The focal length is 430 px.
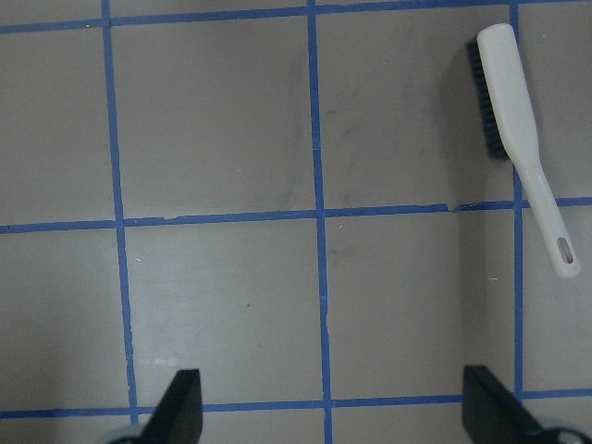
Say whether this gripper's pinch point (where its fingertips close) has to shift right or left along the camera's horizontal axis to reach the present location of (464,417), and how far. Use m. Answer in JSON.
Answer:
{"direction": "right", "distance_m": 0.045}

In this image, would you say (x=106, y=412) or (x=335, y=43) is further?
(x=106, y=412)

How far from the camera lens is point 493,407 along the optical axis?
0.400 feet

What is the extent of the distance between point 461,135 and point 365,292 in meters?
0.221

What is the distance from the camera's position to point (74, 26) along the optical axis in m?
0.504

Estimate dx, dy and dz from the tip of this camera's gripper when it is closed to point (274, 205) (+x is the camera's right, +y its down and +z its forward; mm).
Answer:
(-44, -76, 359)

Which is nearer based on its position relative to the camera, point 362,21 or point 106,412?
point 362,21

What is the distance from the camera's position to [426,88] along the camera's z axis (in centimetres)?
50.6

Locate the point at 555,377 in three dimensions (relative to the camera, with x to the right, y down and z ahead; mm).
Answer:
(316, 197, 529)

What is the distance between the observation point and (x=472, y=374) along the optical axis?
0.139 m

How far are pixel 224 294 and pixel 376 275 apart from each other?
189 millimetres

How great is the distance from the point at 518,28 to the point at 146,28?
0.438m

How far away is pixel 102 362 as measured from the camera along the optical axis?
1.756 ft

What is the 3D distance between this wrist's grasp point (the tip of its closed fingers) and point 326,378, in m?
0.399

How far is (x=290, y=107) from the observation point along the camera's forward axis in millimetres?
510

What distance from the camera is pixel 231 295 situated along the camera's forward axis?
1.730 ft

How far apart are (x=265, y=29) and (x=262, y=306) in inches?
13.10

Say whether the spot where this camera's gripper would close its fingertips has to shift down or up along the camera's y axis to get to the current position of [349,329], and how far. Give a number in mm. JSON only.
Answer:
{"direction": "down", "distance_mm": 77}

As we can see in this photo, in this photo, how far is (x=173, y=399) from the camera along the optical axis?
12.3cm

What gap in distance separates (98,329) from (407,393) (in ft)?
1.291

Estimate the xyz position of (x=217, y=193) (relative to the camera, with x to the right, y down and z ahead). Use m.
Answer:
(-0.101, -0.031, 0.518)

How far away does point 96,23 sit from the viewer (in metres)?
0.504

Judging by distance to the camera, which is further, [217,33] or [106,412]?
[106,412]

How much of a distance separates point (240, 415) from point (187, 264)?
7.99 inches

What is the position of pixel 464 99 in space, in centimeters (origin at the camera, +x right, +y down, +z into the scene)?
(19.3, -14.2, 50.6)
